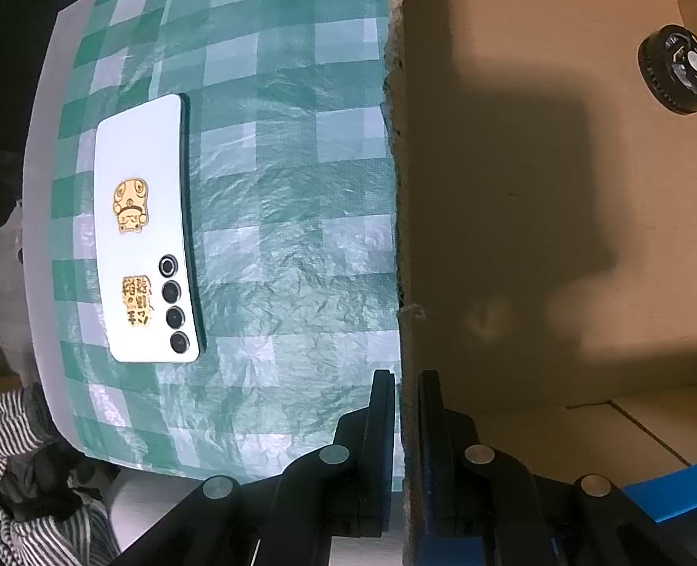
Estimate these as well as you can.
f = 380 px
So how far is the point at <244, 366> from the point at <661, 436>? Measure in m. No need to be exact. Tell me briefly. roughly 0.23 m
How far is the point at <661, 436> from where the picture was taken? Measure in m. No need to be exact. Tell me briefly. Depth: 0.13 m.
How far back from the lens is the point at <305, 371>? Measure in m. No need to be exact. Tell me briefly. Roughly 0.21 m from the viewpoint.
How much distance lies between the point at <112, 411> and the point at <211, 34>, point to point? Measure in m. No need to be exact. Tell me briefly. Estimated: 0.27 m.
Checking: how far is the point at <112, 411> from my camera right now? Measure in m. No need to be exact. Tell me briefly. Depth: 0.23 m.
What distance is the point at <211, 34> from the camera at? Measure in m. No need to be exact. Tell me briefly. The camera is 0.19 m from the point at <211, 34>.
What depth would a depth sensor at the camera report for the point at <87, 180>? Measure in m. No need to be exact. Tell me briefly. The point at <87, 180> sits about 0.21 m away.
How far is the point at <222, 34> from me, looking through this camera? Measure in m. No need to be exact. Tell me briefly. 0.19 m.
